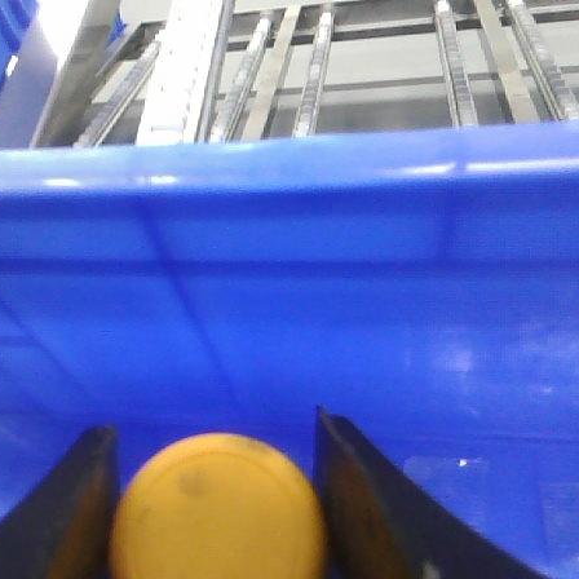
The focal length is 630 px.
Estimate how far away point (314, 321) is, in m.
0.170
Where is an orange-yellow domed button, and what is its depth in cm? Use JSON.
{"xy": [217, 539], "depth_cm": 10.1}
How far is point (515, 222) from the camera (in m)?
0.126
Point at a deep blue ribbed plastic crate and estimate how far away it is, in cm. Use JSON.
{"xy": [419, 283], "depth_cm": 14.8}
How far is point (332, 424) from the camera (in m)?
0.109
